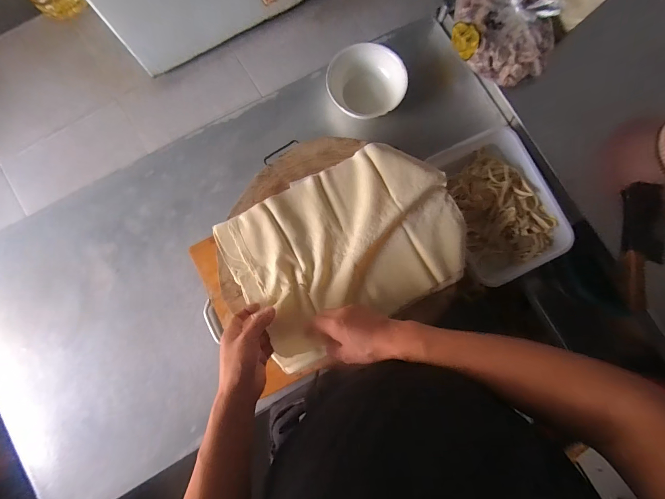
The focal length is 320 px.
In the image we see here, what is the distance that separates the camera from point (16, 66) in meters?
1.338

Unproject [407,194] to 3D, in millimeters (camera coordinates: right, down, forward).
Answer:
(129, -95, 551)

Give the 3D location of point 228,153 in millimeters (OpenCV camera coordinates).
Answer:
(-219, -203, 671)

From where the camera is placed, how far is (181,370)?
0.623m

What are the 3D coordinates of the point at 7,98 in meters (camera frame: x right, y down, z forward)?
(-1.348, -0.624, 1.321)

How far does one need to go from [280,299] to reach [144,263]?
329mm

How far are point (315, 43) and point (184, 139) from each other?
104.3 centimetres

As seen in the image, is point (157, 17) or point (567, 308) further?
point (157, 17)

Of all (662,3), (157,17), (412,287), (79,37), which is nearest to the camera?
(412,287)

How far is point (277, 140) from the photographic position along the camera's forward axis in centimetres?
68.0

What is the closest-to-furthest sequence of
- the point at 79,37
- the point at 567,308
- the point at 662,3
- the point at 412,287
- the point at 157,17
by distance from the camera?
1. the point at 412,287
2. the point at 662,3
3. the point at 567,308
4. the point at 157,17
5. the point at 79,37

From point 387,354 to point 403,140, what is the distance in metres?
0.431

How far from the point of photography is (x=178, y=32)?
1233mm

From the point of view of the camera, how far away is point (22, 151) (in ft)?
4.281

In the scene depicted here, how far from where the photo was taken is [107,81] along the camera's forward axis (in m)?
1.341

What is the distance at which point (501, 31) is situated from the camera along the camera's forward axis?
62.1 centimetres

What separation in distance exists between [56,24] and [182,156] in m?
1.297

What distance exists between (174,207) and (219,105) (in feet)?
2.986

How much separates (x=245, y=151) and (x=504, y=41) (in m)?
0.561

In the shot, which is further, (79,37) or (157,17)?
(79,37)

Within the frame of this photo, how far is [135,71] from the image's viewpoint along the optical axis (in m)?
1.353

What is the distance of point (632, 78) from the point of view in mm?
661

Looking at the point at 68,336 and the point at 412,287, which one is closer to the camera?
the point at 412,287
